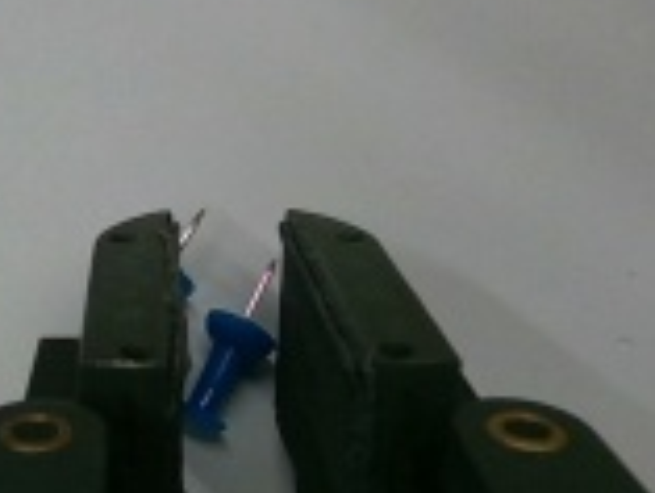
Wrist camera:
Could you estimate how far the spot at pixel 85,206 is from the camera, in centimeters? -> Approx. 12.1 cm.
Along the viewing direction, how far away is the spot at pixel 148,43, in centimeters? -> Approx. 13.5 cm.
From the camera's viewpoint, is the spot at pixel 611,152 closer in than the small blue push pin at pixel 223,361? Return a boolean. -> False
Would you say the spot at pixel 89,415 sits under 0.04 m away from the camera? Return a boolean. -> False
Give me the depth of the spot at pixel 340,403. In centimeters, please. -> Approx. 7.6 cm.
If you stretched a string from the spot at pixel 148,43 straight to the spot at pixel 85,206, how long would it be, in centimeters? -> Approx. 3.0 cm.
